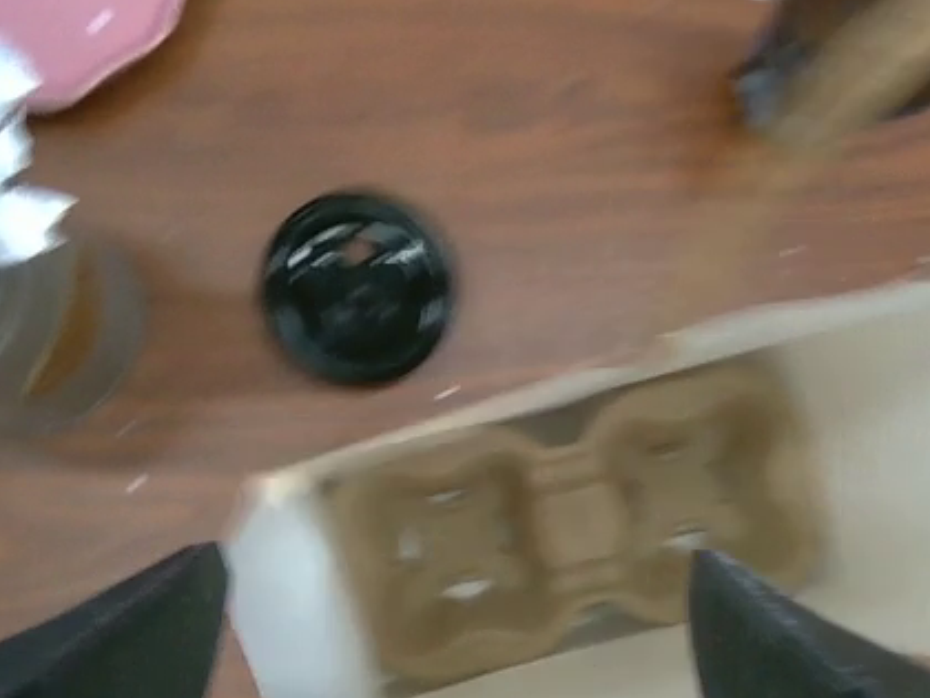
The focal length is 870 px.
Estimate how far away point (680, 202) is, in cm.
44.3
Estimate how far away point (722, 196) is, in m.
0.447
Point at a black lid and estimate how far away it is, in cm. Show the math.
Position in the image: (357, 278)
Edge pixels: (357, 191), (357, 384)
Span in the image = 384 − 191 = 193 px
Physical span ≈ 8.7 cm
Depth = focal length × physical span / span in the image = 870 × 8.7 / 193 = 39.2 cm
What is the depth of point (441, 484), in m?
0.420
